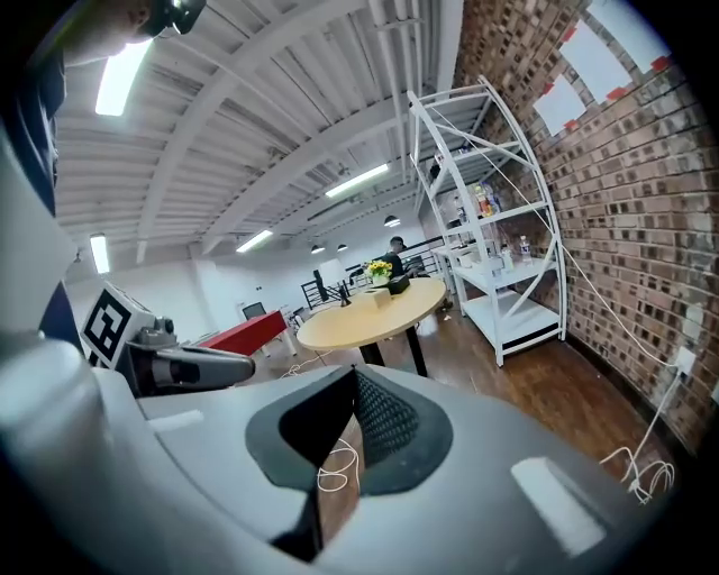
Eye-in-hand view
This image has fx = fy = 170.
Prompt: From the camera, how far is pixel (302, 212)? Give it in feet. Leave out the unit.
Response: 13.3

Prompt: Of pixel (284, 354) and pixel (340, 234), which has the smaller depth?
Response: pixel (284, 354)

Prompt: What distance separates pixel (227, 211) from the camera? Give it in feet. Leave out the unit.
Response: 8.5

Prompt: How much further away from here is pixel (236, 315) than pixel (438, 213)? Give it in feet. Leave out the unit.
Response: 7.2

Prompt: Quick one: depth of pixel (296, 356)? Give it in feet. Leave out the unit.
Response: 7.5

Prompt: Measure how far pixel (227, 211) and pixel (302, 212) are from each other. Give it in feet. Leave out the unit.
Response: 6.1

